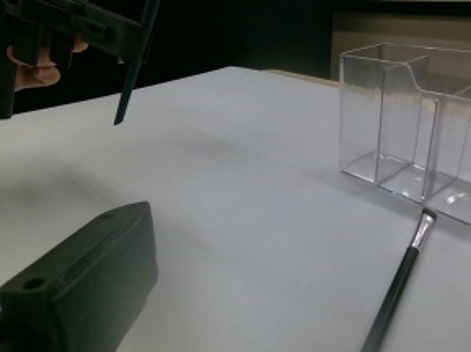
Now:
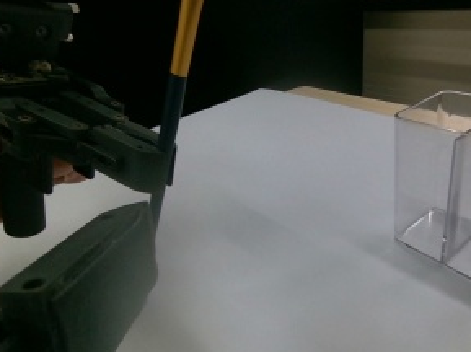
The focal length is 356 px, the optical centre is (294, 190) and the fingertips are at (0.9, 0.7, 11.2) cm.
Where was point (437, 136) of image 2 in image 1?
[371, 73]
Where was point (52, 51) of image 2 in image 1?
out of view
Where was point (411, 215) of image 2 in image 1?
[354, 156]
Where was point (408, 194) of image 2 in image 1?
[351, 138]
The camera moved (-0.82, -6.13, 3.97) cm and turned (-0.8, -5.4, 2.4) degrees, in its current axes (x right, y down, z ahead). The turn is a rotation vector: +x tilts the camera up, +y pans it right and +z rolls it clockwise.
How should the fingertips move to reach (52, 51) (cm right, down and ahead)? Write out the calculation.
Same point in image 1: out of view, so can't triangulate
Depth ≈ 20.9 cm
Right of the camera ≈ -14.4 cm
Down from the camera ≈ -8.3 cm
From the fingertips = (right, down, depth) − fingertips = (-14.4, -8.3, 20.9) − (0.9, 0.7, 11.2) = (-15.3, -9.0, 9.7) cm
If I closed now, would that point be between the fingertips? no
